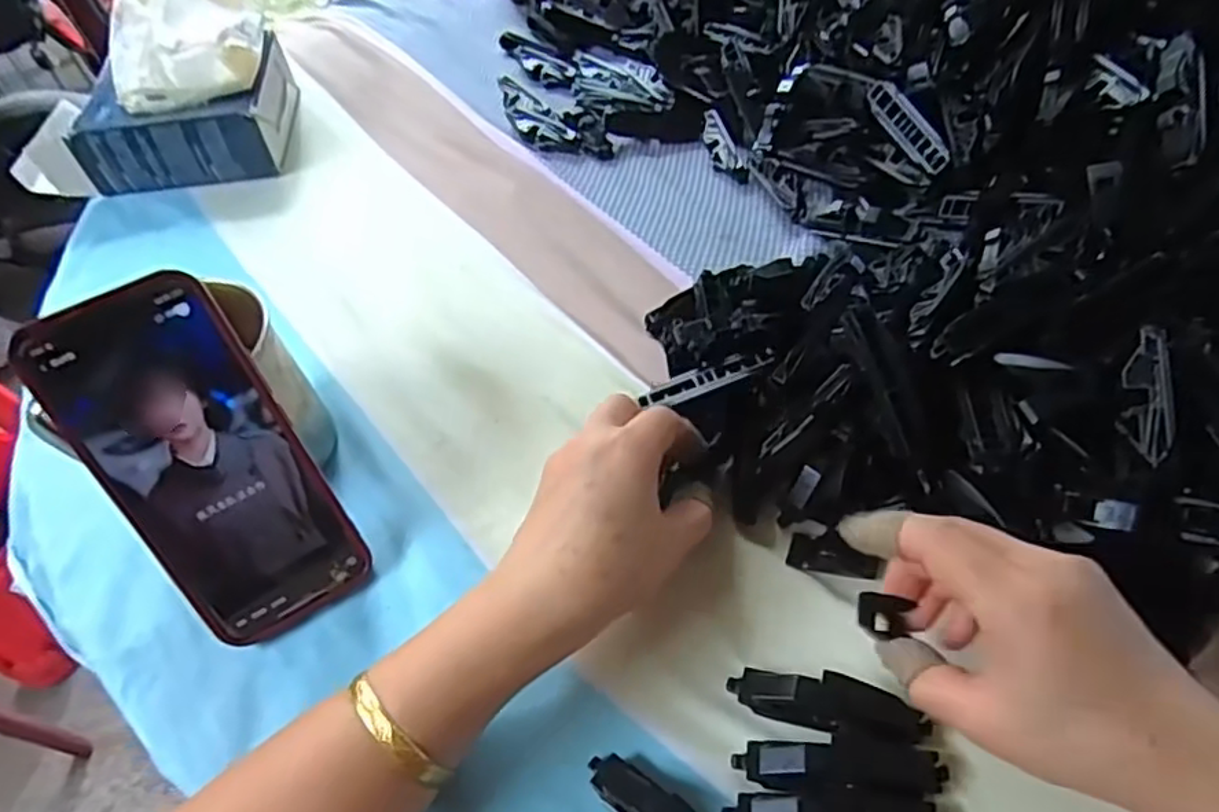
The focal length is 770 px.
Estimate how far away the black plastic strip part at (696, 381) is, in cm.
39.4
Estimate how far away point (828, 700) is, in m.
0.313
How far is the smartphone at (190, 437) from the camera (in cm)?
34.3
